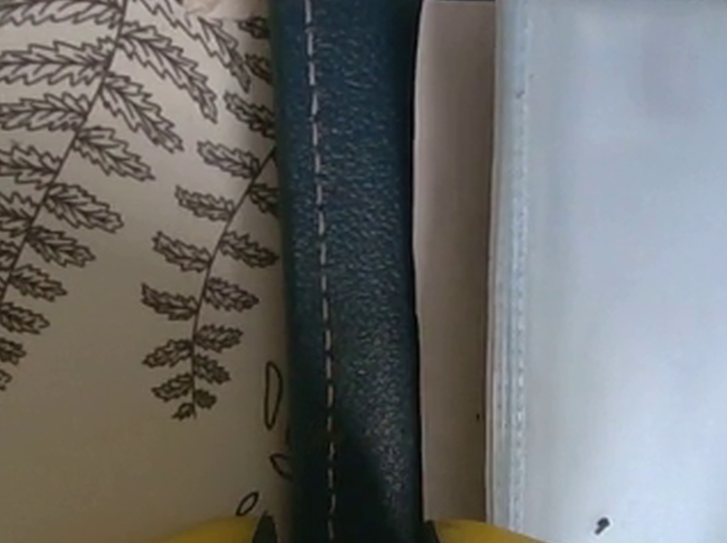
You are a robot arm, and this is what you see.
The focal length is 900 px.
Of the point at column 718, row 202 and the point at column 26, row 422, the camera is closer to the point at column 26, row 422.
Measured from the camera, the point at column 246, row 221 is nine centimetres away.
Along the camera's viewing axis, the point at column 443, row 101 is ten centimetres out.
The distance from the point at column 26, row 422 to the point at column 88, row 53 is four centimetres.
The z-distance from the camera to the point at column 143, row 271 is nine centimetres.
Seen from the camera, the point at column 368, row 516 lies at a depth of ten centimetres.
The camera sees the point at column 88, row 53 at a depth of eight centimetres.
